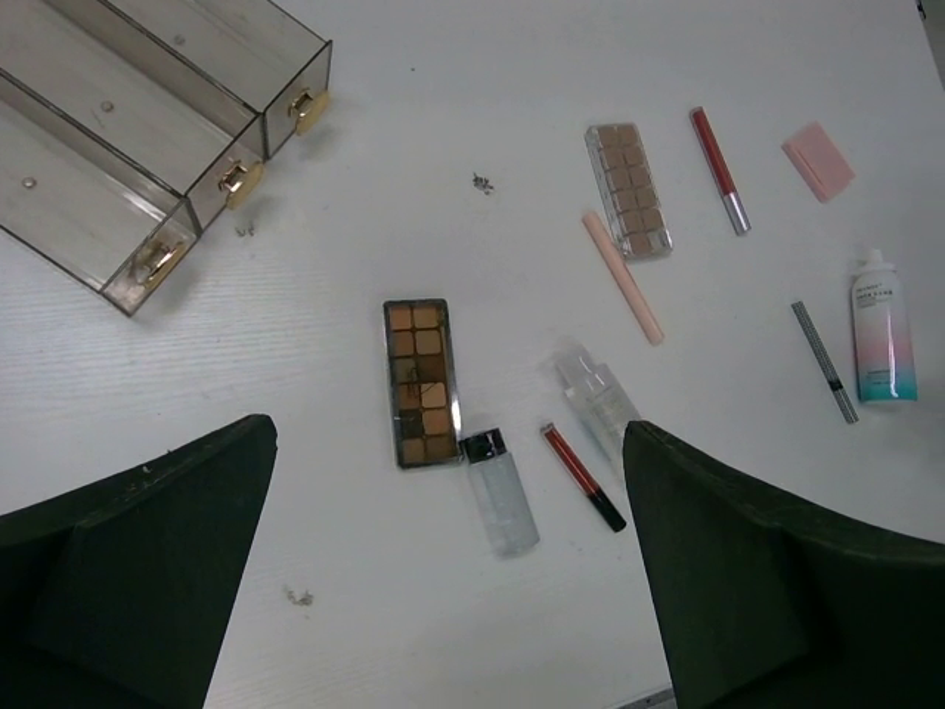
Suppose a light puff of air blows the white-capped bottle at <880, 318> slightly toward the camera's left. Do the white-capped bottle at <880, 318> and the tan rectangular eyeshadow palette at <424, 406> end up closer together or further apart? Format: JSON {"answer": "closer together"}
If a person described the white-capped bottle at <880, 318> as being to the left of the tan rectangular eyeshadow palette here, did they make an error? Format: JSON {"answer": "yes"}
